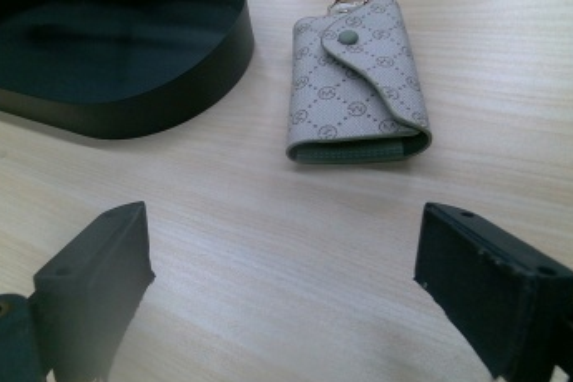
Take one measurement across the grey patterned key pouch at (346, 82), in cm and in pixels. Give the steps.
True size ≈ 5.9 cm
Opposite edges: (294, 82), (417, 82)
Apparent size = 417 − 294 = 123 px
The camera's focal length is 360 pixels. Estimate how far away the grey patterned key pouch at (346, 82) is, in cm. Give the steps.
Depth = focal length × true size ÷ apparent size = 360 × 5.9 ÷ 123 = 17.3 cm
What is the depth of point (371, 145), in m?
0.171
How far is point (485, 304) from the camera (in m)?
0.072
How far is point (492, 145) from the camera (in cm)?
16.8
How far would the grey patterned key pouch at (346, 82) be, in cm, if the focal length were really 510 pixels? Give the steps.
Depth = focal length × true size ÷ apparent size = 510 × 5.9 ÷ 123 = 24.5 cm
